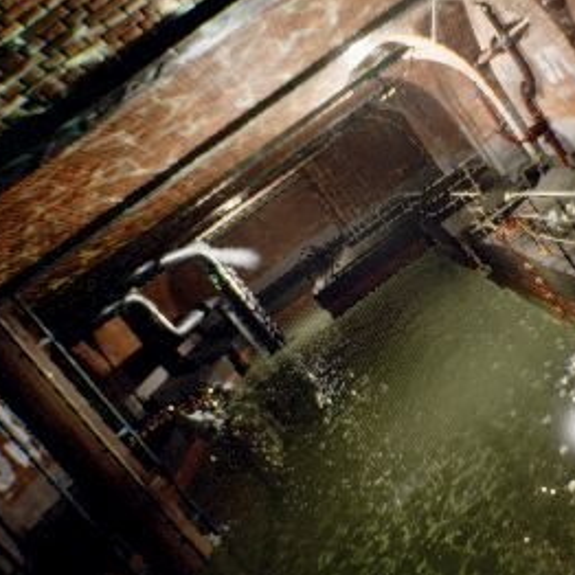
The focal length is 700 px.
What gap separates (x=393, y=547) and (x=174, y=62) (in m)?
15.4

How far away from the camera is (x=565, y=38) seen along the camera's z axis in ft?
31.5

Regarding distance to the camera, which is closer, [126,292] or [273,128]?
[273,128]

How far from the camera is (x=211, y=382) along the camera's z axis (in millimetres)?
26714

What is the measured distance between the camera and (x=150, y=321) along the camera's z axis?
25.4 meters

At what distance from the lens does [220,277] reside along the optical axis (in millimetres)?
30600

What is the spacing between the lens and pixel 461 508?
56.2ft

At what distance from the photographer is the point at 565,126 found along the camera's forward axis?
41.1ft

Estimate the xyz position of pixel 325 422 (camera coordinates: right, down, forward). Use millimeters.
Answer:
(1878, 5880, 30913)

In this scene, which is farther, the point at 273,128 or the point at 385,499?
the point at 385,499

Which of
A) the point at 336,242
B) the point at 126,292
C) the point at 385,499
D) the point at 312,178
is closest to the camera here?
the point at 385,499

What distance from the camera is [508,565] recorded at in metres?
13.9

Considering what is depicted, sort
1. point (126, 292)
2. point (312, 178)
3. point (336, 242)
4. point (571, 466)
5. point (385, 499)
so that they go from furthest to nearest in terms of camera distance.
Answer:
point (336, 242) → point (312, 178) → point (126, 292) → point (385, 499) → point (571, 466)

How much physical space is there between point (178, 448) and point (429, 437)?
305 inches

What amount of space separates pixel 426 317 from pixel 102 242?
16396 millimetres

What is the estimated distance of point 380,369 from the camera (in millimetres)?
28395

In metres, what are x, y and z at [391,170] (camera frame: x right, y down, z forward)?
(4.57, -4.99, 29.50)

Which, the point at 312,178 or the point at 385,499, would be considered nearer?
the point at 385,499

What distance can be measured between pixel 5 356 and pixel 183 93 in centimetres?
659

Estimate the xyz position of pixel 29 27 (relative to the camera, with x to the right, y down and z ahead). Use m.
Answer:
(-1.43, -1.50, 4.40)

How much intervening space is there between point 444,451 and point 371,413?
22.8 feet

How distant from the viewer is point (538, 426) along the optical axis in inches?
667

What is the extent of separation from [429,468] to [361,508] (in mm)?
2419
